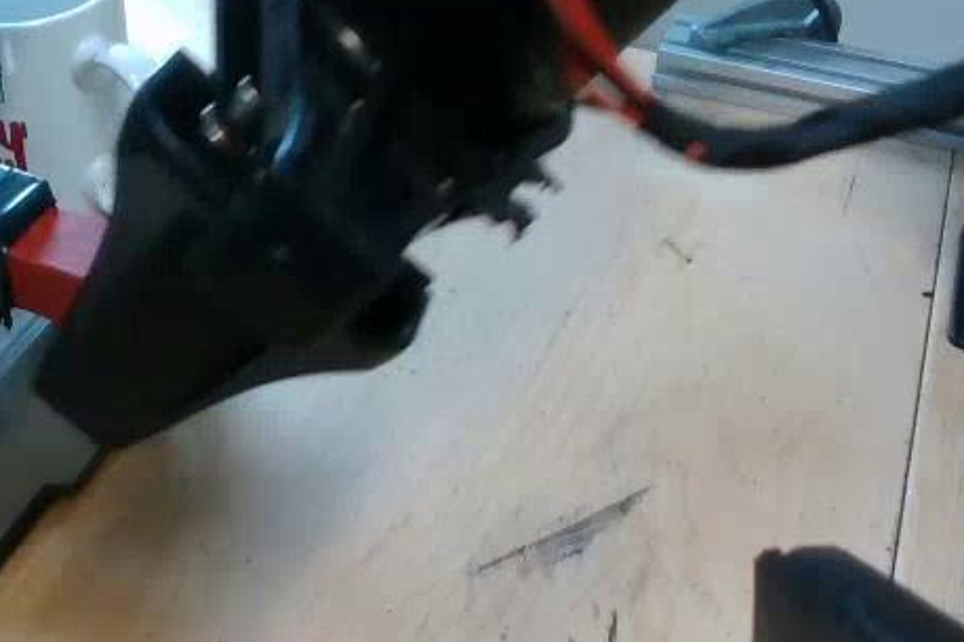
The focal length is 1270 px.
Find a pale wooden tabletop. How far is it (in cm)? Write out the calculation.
Position in the image: (529, 512)
Opposite edges: (95, 484), (897, 484)
Apparent size = 897 - 95 = 802 px
Actual size: about 26.2 cm
Distance from the camera = focal length * actual size / apparent size = 1270 * 26.2 / 802 = 41.5 cm
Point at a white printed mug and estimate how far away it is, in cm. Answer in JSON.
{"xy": [13, 38], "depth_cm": 44.7}
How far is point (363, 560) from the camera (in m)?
0.395
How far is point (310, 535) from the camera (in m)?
0.402
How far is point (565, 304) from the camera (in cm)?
48.7
